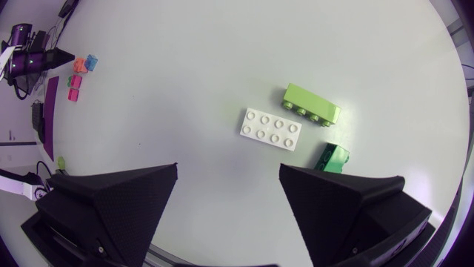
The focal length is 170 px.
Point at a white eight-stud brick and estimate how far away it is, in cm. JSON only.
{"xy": [270, 129], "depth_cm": 17.7}
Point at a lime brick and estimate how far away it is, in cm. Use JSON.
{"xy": [311, 104], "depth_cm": 15.7}
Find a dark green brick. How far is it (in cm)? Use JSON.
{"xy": [331, 157], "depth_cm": 15.0}
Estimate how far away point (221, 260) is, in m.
0.207
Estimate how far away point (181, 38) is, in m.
0.228
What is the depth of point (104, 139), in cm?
26.8
